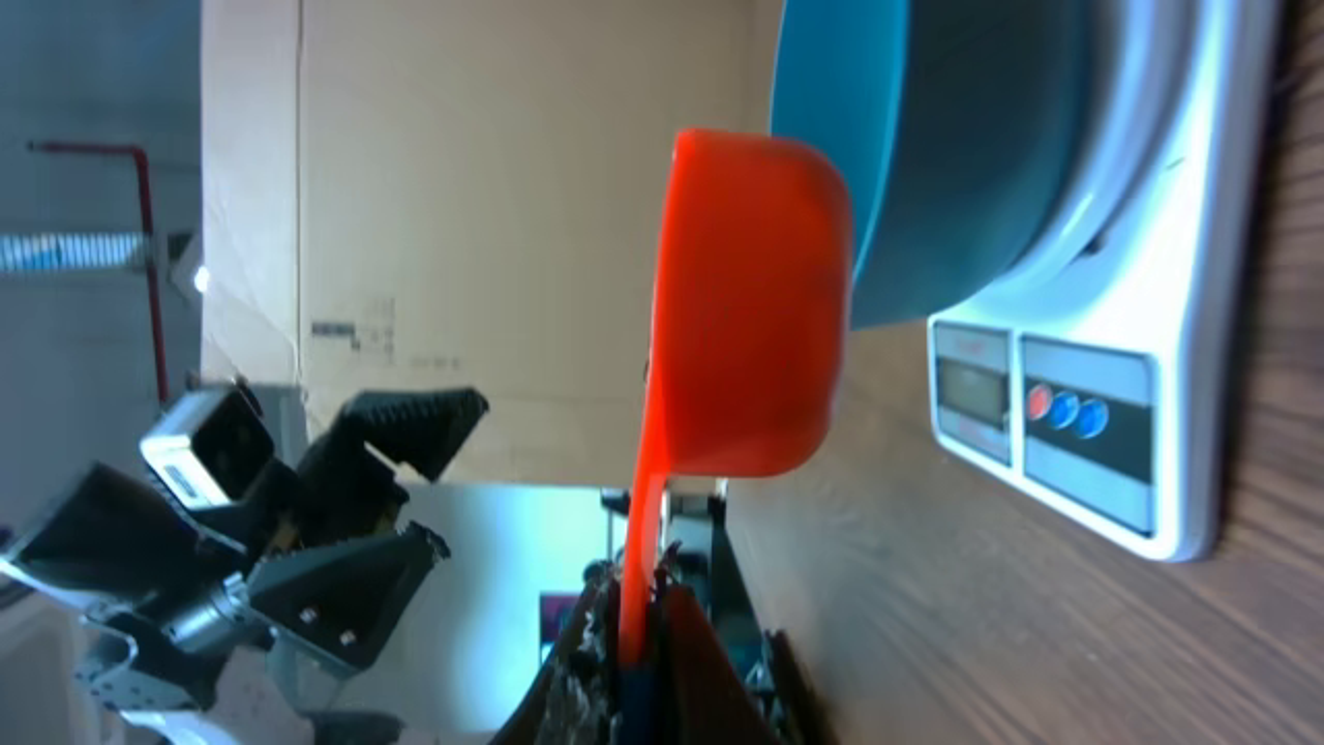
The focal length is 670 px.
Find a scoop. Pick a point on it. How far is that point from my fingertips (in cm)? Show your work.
Where the fingertips would meet: pixel (655, 616), depth ≈ 9.5 cm
Scoop: pixel (751, 286), depth ≈ 9.3 cm
Forward = object depth - fingertip depth = 9.3 - 9.5 = -0.2 cm
Right of the fingertips ≈ 1.3 cm
Down from the fingertips ≈ -4.6 cm
Total distance = √(forward² + right² + down²) = √((-0.2)² + 1.3² + (-4.6)²) = 4.8 cm
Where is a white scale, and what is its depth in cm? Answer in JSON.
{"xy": [1078, 359], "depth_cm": 22.3}
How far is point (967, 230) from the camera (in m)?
0.197
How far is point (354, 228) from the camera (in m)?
0.988
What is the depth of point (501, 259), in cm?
102.1
